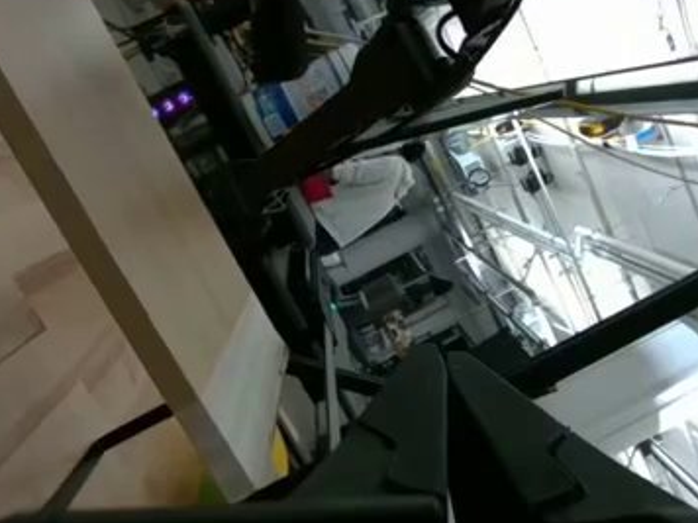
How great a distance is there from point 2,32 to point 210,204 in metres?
0.501

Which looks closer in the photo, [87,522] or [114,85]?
[87,522]

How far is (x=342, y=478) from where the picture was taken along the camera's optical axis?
0.204 feet

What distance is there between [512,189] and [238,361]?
165.01 inches

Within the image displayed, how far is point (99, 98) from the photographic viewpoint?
0.335m

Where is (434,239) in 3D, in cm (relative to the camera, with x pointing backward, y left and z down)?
(-422.2, -57.6, -14.3)

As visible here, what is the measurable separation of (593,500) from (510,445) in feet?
0.044

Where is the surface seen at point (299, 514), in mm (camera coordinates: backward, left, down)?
(-36, 3, 14)

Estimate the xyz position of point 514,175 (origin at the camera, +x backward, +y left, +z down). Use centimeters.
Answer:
(-429.6, -114.2, -59.1)

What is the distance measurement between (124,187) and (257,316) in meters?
0.156

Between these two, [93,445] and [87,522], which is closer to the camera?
[87,522]

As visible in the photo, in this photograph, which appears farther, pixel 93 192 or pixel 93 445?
pixel 93 445

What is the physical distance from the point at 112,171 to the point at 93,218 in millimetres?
54

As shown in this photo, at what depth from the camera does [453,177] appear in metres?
4.418

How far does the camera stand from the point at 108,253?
24.8 cm

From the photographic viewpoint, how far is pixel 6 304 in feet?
1.490

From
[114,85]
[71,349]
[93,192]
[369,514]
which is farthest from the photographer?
[71,349]

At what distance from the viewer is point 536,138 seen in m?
4.241

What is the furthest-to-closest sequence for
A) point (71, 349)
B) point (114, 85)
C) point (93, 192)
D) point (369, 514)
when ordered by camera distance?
1. point (71, 349)
2. point (114, 85)
3. point (93, 192)
4. point (369, 514)

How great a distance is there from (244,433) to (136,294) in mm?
79

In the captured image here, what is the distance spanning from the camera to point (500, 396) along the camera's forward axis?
83mm

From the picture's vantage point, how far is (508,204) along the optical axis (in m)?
4.342

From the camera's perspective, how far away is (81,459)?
427mm
